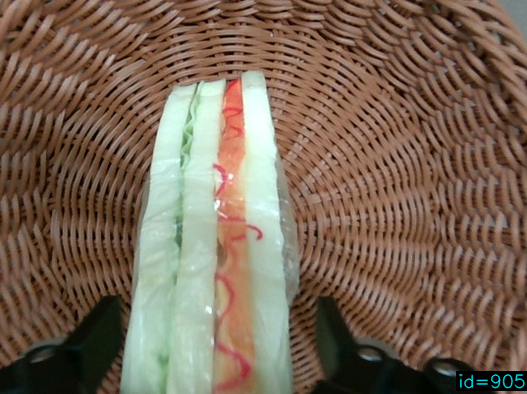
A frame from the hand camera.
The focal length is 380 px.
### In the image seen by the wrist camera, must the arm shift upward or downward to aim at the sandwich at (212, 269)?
up

